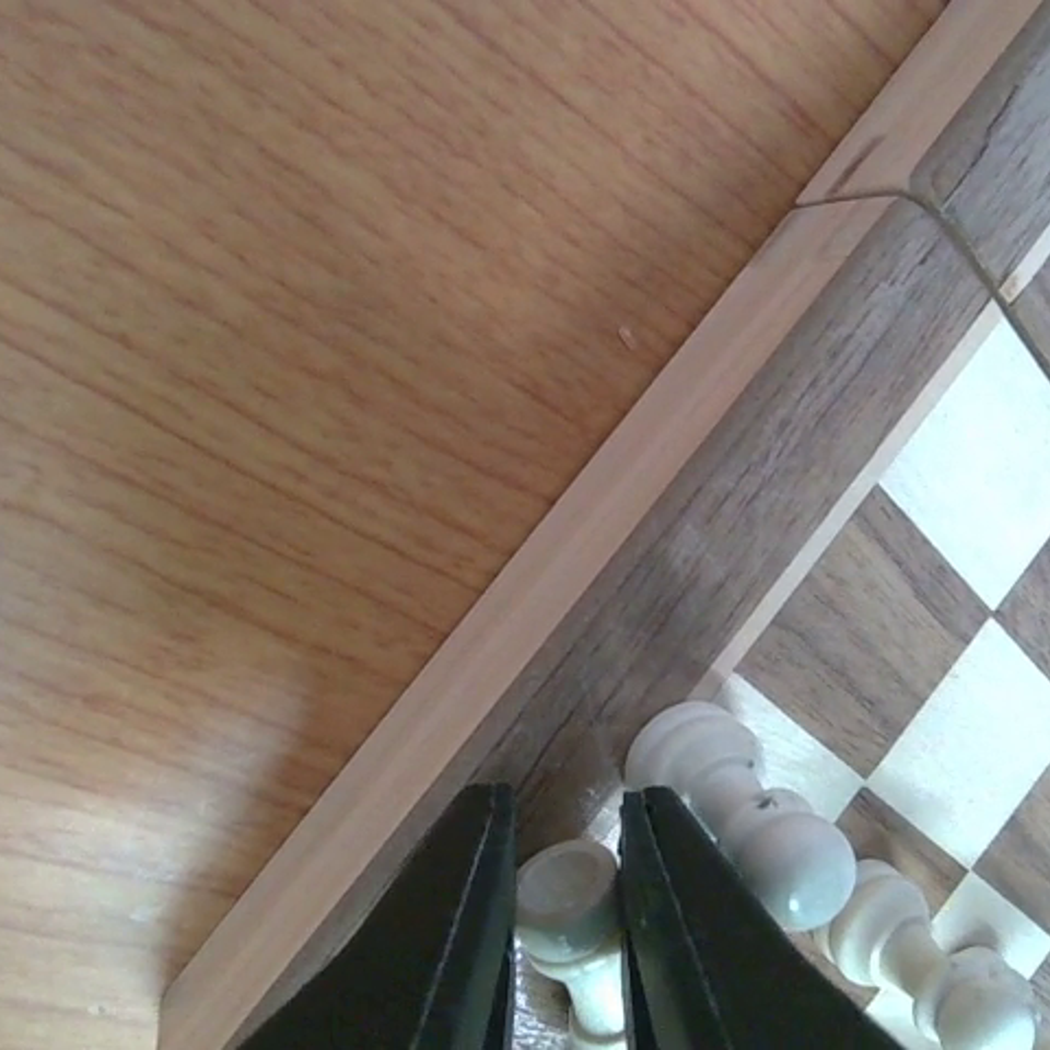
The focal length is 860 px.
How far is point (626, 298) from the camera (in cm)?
11.6
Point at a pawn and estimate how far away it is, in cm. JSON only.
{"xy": [790, 854], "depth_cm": 8.2}
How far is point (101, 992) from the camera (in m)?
0.111
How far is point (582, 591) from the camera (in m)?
0.098
